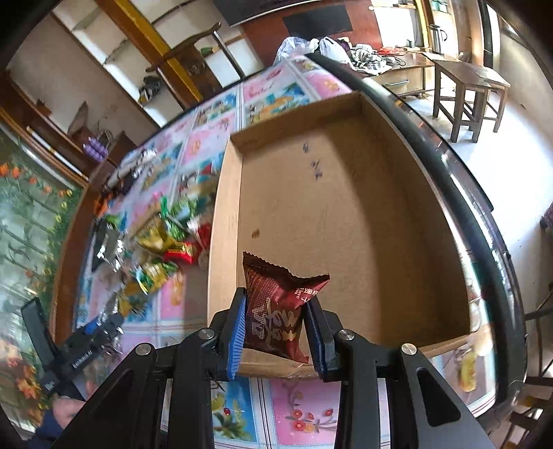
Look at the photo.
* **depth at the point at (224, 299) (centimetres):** 19.6
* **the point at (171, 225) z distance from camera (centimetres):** 25.4
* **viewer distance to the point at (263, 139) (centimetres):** 29.1
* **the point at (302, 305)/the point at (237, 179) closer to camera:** point at (302, 305)
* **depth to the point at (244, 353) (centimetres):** 18.1
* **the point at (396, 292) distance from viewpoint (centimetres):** 14.9
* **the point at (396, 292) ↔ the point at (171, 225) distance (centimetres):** 26.3
